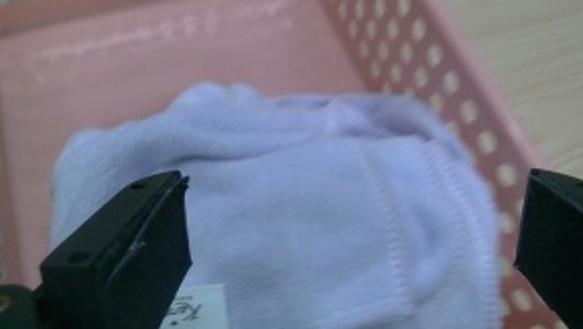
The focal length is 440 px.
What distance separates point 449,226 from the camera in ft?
0.535

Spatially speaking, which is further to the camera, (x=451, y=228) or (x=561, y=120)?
(x=561, y=120)

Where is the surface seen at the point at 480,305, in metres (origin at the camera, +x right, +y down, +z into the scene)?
(0.070, 0.052, 0.159)

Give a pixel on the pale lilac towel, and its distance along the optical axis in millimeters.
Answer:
(307, 228), 165 millimeters

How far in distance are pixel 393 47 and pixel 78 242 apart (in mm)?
188

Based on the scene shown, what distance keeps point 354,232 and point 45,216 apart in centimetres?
15.2

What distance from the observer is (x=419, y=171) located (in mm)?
174

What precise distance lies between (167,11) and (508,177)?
0.720ft

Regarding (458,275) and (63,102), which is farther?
(63,102)

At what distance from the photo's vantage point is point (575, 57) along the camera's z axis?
295mm

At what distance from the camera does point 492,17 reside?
0.998ft

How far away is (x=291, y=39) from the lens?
10.84 inches

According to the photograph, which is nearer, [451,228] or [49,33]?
[451,228]

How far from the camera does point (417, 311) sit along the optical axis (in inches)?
6.30

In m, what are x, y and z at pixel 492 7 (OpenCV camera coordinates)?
(0.144, -0.113, 0.309)

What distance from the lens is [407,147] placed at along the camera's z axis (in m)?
0.179

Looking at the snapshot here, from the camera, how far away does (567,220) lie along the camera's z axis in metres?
0.078

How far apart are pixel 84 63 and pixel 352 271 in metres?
0.195
